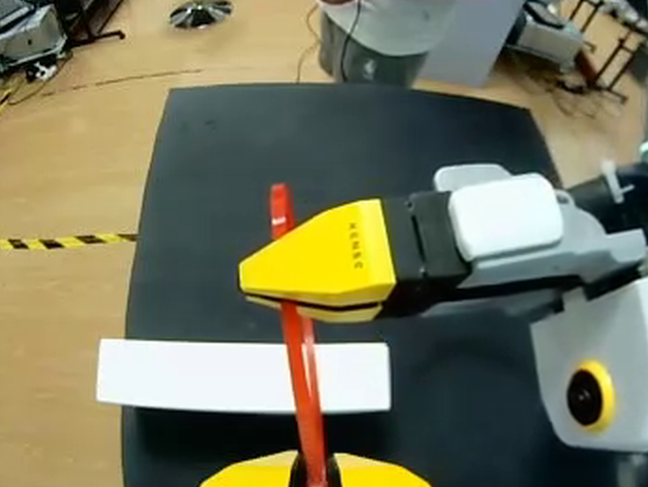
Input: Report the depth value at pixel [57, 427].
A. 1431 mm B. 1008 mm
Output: B
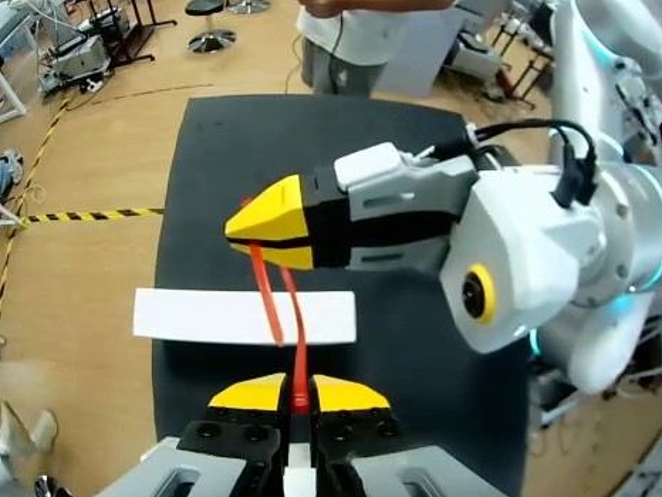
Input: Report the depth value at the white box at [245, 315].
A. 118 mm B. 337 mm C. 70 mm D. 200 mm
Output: B
